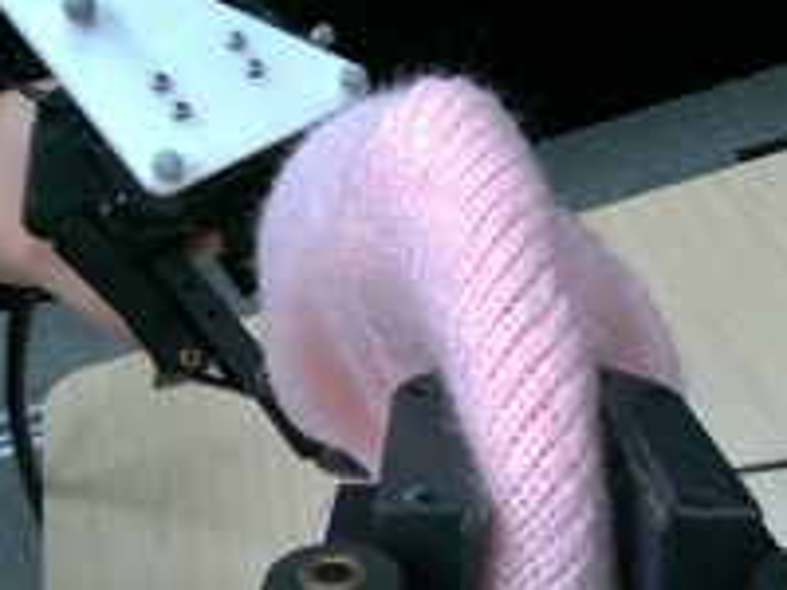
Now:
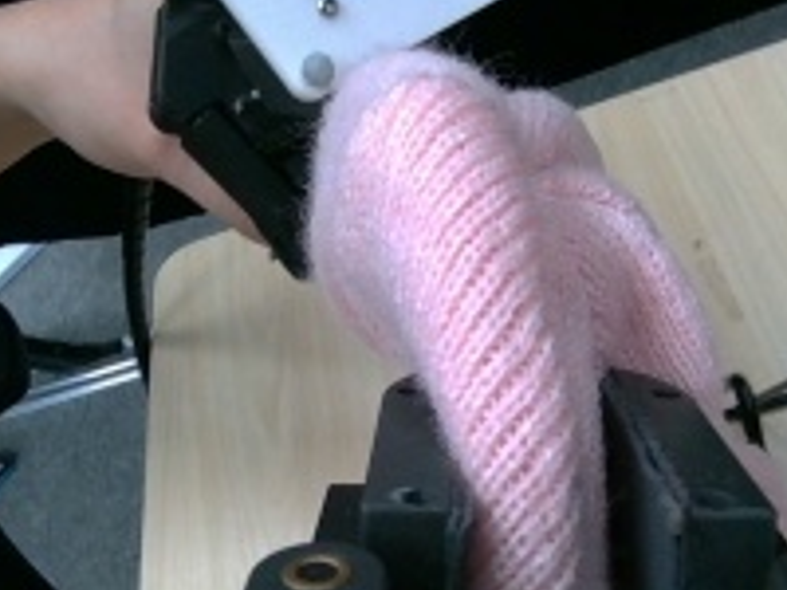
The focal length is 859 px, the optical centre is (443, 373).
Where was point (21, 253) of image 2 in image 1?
out of view
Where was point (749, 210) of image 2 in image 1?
hidden
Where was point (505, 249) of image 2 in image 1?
moved
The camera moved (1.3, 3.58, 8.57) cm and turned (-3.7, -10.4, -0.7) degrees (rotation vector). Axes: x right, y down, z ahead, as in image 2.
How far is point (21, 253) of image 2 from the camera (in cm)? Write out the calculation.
In image 1: out of view, so can't triangulate
Depth ≈ 156.4 cm
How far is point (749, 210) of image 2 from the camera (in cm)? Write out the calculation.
In image 1: hidden, so can't triangulate
Depth ≈ 40.3 cm
